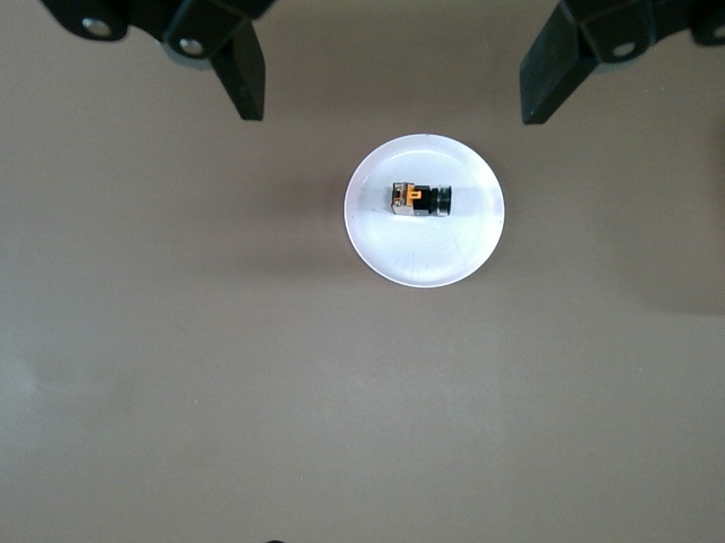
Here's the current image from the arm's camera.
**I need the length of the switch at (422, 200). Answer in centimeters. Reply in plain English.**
around 6.5 centimetres

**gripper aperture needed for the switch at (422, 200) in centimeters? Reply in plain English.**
3.4 centimetres

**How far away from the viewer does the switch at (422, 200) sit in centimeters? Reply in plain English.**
Roughly 49.4 centimetres from the viewpoint.

